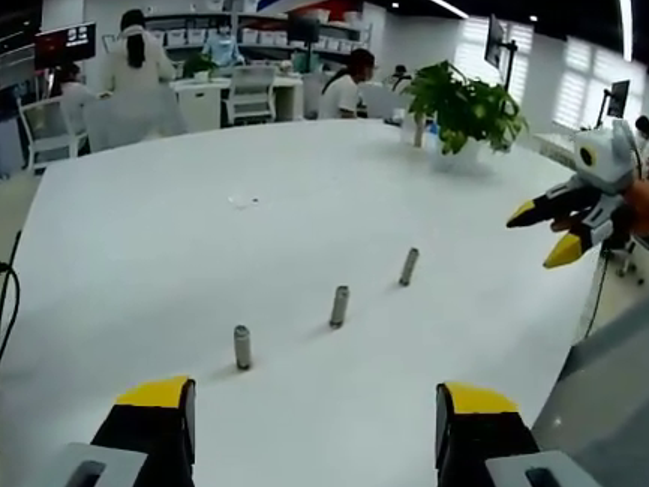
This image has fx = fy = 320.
Q: Is the surface at (x=466, y=122) out past 1m from the camera? Return JSON.
A: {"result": false}
Q: Is it the case that the surface at (x=372, y=171) is closer to the camera than the surface at (x=321, y=436)? Return JSON.
A: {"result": false}
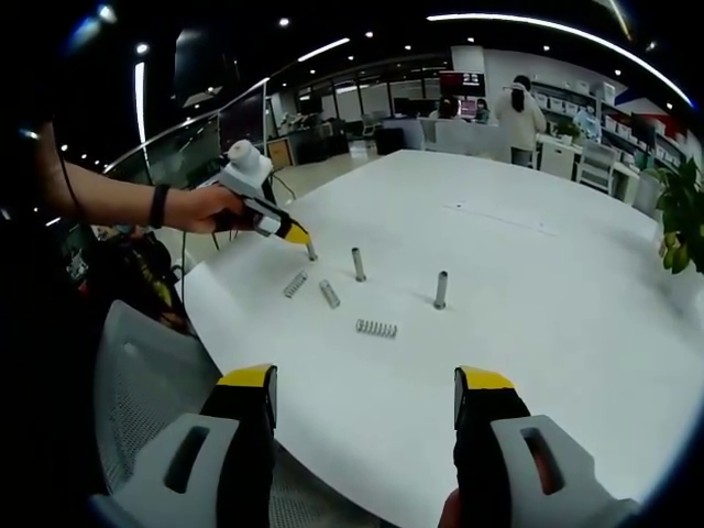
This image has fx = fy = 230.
Q: Is the surface at (x=405, y=282) out past 0.1m from the camera? Return JSON.
A: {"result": true}
Q: Is it the case that the surface at (x=389, y=425) is closer to the camera than the surface at (x=338, y=105)? Return JSON.
A: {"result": true}
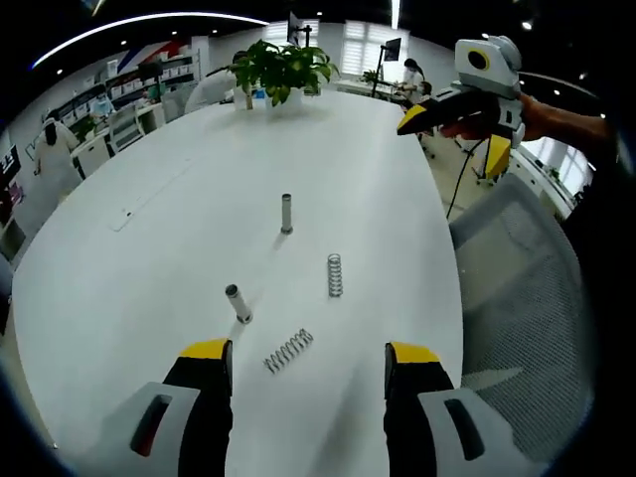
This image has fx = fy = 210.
Q: Is the surface at (x=459, y=193) out past 3m from the camera? Return JSON.
A: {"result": false}
Q: Is it the case that the surface at (x=432, y=219) is closer to the camera than the surface at (x=300, y=69)? Return JSON.
A: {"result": true}
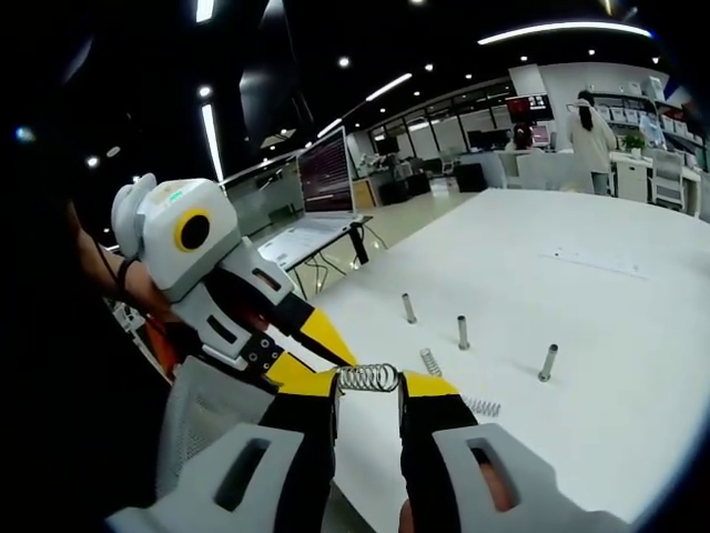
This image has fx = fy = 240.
Q: Is the surface at (x=276, y=370) out past 0.06m from the camera? Return JSON.
A: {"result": true}
Q: Is it the case that the surface at (x=384, y=183) is closer to the camera than the surface at (x=442, y=314)? Return JSON.
A: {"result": false}
